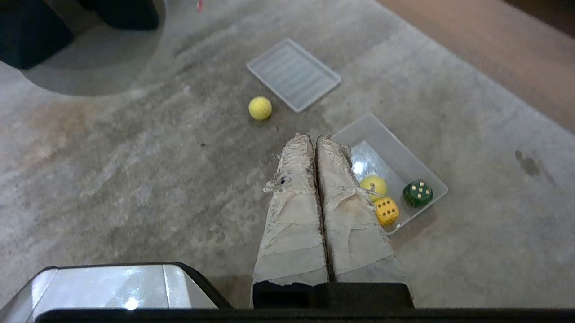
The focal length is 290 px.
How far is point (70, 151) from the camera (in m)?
0.882
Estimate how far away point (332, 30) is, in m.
0.997
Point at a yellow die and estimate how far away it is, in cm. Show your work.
Location: (386, 207)
Edges: (383, 198), (391, 223)
Apparent size = √((391 − 383)² + (223 − 198)²) = 26 px
Physical size ≈ 5.8 cm
Depth = focal length × physical size / apparent size = 290 × 5.8 / 26 = 64.7 cm
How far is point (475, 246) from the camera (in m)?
0.642
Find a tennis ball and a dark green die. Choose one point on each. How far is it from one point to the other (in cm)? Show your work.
Tennis ball: at (260, 104), depth ≈ 81.1 cm
Dark green die: at (418, 192), depth ≈ 64.9 cm
Gap across the image ≈ 43.6 cm
Depth gap = 81.1 − 64.9 = 16.2 cm
Distance = √(gap across the image² + depth gap²) = √(43.6² + 16.2²) = 46.5 cm
